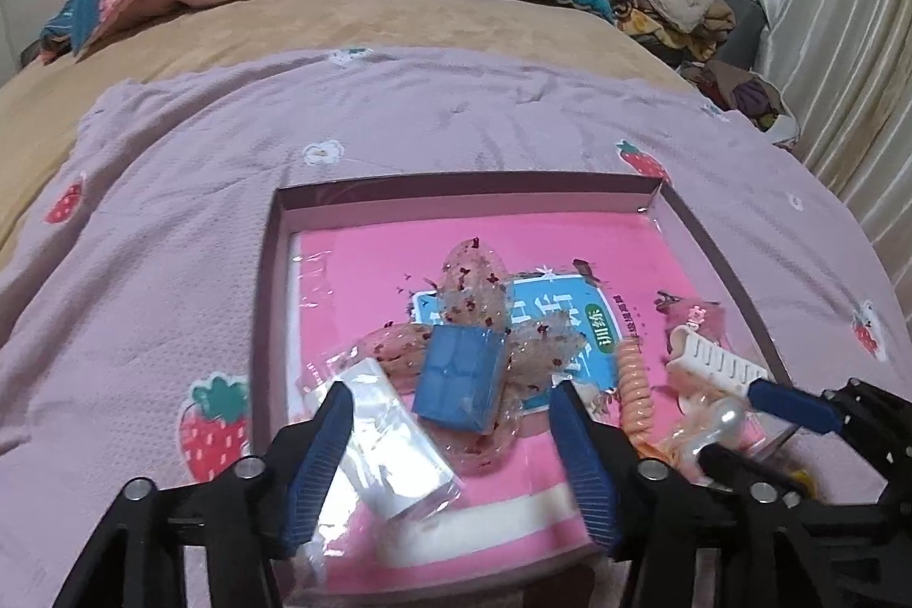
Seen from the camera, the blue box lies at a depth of 16.3 centimeters.
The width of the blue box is 3.4 centimeters.
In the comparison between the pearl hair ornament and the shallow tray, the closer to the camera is the pearl hair ornament.
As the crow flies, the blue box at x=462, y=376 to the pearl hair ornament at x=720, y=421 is 13.7 centimeters.
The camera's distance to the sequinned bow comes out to 20.3 centimeters.
